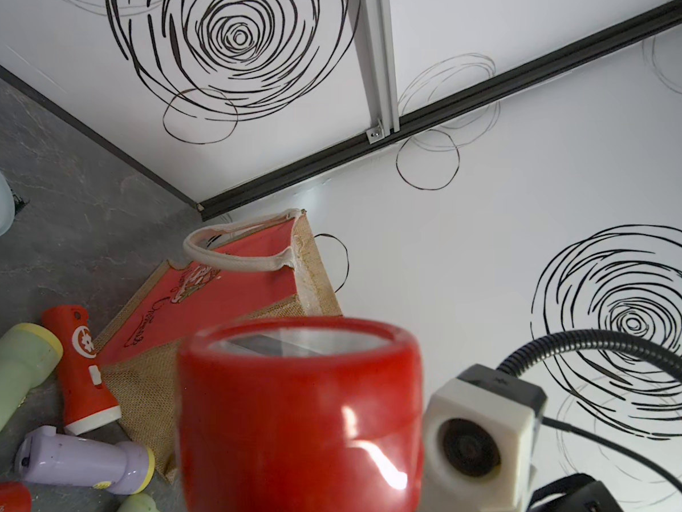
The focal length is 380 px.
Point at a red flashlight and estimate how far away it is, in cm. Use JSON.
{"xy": [92, 408], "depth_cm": 35.2}
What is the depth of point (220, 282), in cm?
43.2
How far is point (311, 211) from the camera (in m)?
0.795
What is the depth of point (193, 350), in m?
0.067
